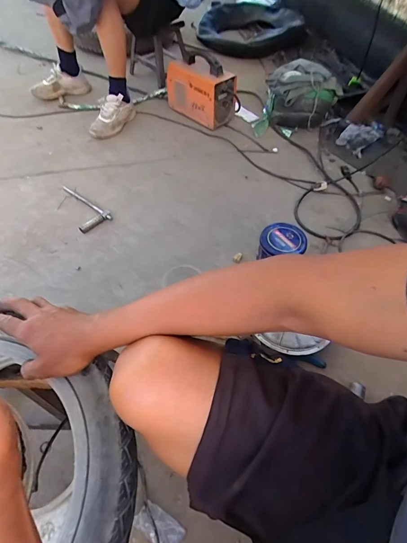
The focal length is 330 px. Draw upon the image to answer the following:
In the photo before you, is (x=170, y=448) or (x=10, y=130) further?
(x=10, y=130)

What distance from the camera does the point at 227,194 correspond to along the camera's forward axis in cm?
103.9

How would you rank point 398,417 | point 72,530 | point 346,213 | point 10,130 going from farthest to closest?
point 10,130, point 346,213, point 398,417, point 72,530

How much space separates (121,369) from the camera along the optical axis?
14.05 inches

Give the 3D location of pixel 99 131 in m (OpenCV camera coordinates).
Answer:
(-0.373, -0.500, 1.178)

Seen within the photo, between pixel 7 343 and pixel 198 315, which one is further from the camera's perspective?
pixel 7 343

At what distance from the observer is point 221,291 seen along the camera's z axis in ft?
1.11

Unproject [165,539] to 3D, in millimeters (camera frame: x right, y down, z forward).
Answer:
(-63, 453, 558)

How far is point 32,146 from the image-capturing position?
3.880ft

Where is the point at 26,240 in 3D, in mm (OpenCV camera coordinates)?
(-512, -89, 954)

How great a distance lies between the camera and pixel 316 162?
3.371 ft

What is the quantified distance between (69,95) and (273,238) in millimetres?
1057

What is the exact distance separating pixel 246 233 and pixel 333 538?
762 millimetres

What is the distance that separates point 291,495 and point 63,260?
0.80 m

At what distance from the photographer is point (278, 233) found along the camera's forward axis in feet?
2.78

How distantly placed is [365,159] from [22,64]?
1455 mm

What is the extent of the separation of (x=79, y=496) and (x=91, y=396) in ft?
0.33

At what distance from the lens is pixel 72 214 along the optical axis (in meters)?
1.01

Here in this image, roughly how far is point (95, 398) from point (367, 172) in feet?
3.14

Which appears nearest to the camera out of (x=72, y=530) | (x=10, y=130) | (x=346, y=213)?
(x=72, y=530)

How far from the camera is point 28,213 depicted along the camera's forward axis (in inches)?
39.58

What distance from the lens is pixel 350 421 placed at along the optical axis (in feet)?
1.22

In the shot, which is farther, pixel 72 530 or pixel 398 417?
pixel 398 417
